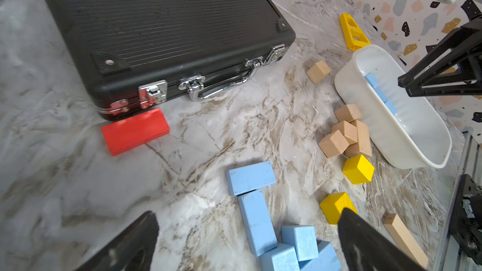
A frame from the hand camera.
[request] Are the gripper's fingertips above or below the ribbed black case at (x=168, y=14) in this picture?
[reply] Below
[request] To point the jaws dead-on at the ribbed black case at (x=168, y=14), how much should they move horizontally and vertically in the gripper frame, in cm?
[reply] Left by 9.5 cm and up by 9.1 cm
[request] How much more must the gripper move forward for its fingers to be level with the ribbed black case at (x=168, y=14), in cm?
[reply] 18.5 cm
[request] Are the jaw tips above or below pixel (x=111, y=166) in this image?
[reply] Below
